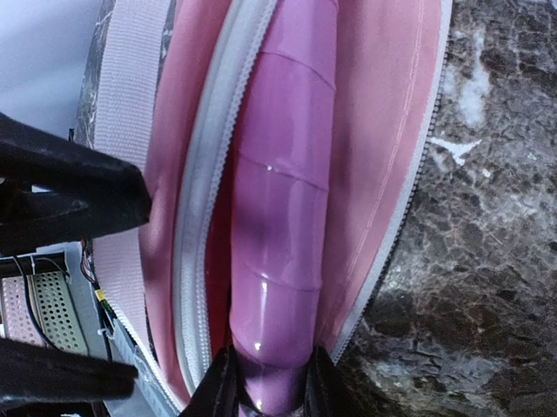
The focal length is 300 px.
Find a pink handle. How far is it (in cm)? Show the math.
Location: (283, 218)
Opposite edges: (233, 203), (326, 209)
Apparent span = √((326 − 233)² + (209 − 203)²) = 93 px
Real span ≈ 2.4 cm
Distance from the camera = focal length × real span ÷ apparent span = 300 × 2.4 ÷ 93 = 7.7 cm
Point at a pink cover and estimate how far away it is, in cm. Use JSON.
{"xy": [383, 130], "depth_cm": 7.7}
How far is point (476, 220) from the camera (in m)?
0.063
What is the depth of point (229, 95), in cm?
6.8
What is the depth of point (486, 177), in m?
0.060
